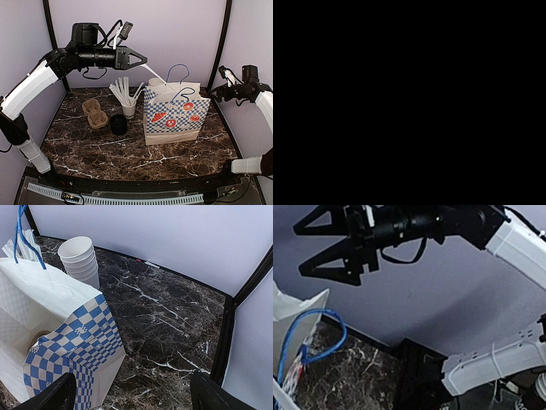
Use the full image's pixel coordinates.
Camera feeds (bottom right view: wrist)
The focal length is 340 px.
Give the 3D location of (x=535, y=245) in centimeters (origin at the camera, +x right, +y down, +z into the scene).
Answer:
(17.2, -7.7, 43.2)

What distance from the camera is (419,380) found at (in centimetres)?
61.7

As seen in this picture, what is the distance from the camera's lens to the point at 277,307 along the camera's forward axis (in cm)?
39.1

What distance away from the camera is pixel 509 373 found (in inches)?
21.77

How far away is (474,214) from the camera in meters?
0.41

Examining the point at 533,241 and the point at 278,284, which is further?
the point at 278,284

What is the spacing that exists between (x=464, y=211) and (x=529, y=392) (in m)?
0.62

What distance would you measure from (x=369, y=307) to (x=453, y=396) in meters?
0.33

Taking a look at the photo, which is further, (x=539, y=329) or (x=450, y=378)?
(x=450, y=378)

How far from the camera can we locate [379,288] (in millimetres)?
783

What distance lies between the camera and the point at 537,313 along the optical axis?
0.79 meters

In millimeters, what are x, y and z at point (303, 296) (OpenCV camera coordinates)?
(-267, -26, 821)

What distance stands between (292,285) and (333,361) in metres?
0.24

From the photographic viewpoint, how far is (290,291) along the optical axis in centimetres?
81.6

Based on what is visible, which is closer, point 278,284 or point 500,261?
point 500,261

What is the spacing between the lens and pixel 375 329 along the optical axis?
859 millimetres

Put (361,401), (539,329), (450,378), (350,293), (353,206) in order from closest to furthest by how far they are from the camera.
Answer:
(353,206) < (539,329) < (450,378) < (361,401) < (350,293)

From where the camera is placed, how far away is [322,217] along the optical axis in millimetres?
502

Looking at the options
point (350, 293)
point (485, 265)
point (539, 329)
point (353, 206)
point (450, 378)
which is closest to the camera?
point (353, 206)

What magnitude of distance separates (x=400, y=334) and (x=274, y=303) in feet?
1.65

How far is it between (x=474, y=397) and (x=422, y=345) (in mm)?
192

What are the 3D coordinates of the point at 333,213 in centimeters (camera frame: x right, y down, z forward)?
(-10.8, -13.5, 46.3)

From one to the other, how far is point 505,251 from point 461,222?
0.251 feet
